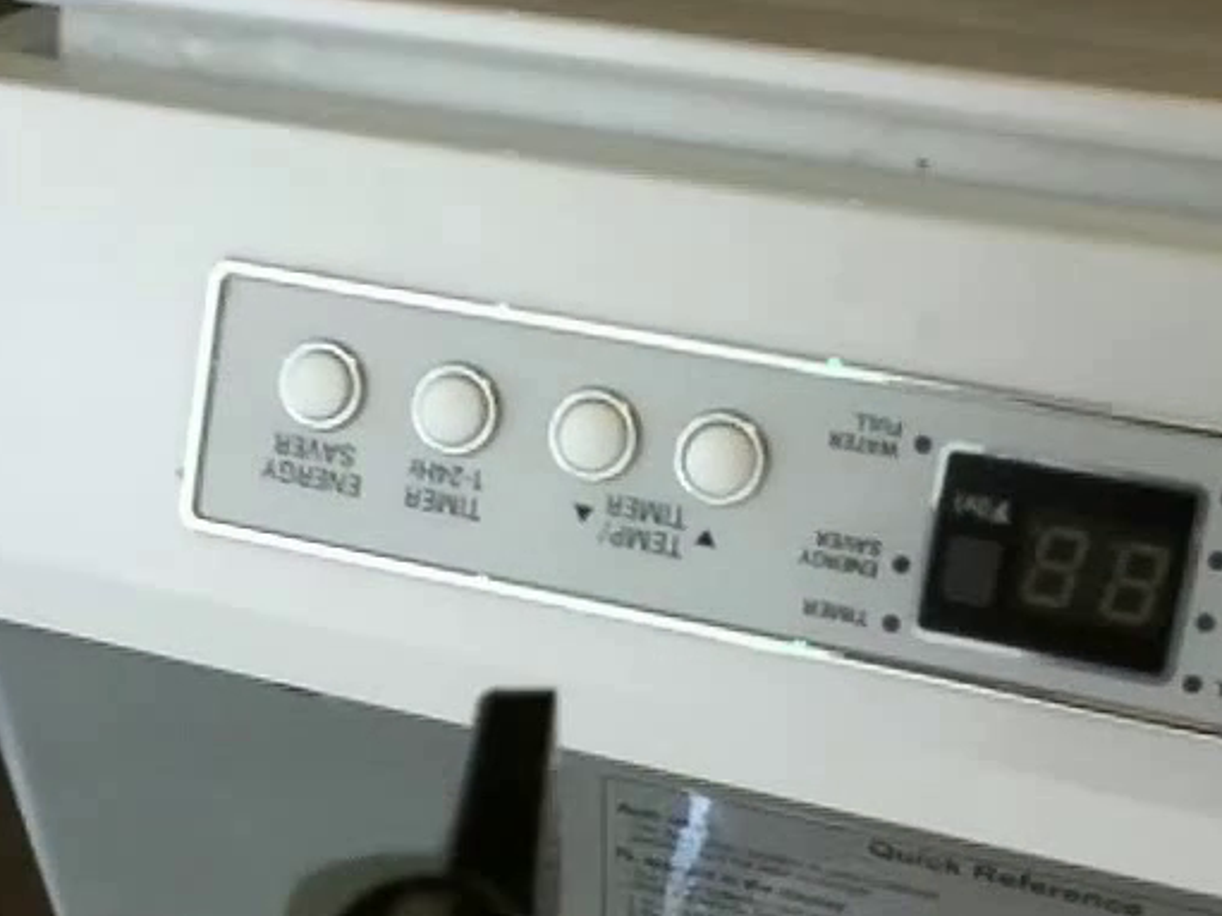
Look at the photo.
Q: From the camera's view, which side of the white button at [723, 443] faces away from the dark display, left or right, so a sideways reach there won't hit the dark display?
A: Left
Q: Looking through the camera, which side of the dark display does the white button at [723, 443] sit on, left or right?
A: Left
